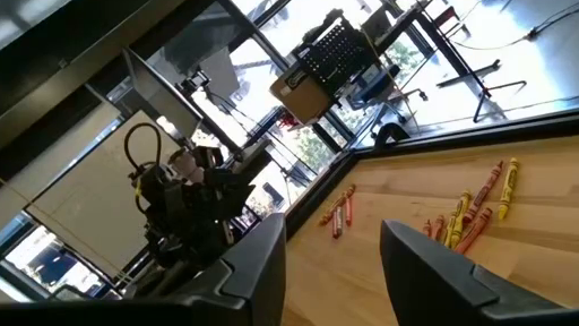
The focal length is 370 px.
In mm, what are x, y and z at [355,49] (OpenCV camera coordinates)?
(448, -766, 2472)

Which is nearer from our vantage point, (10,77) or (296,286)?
(296,286)

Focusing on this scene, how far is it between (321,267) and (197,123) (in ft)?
2.685

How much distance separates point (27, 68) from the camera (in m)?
3.323

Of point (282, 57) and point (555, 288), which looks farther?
point (282, 57)

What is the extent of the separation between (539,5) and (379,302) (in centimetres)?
377.5

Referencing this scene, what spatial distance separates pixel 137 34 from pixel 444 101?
2.899m

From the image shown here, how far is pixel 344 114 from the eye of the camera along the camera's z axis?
3645 millimetres

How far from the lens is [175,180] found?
61.5cm

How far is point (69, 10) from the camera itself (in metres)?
3.406

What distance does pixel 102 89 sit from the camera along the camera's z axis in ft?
11.661

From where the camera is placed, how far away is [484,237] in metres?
0.354

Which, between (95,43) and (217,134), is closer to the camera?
(217,134)

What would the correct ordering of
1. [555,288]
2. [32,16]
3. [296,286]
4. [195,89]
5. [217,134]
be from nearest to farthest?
[555,288] < [296,286] < [195,89] < [217,134] < [32,16]

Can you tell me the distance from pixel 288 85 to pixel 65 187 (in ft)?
5.594

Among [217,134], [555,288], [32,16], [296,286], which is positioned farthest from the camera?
[32,16]

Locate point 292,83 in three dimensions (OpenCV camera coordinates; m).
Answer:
(0.022, -0.534, 2.480)

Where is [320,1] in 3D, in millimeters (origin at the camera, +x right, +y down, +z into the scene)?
(334, -1712, 3915)

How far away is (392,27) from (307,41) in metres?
0.760

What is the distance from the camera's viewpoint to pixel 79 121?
11.513 ft

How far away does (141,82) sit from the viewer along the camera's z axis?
4.125ft

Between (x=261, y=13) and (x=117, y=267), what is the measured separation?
9.009ft

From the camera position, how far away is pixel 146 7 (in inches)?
140.34
